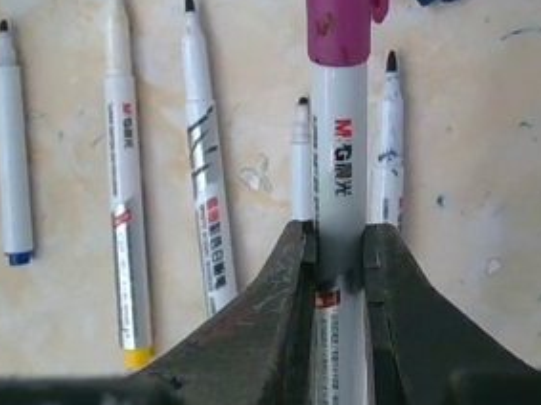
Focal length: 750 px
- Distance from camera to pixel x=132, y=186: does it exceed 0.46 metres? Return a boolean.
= false
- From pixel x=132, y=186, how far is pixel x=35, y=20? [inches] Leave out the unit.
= 2.8
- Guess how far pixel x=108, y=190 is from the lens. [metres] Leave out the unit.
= 0.274
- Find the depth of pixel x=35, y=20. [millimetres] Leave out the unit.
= 275
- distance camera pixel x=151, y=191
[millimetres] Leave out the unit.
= 268
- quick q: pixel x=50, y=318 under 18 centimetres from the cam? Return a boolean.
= false
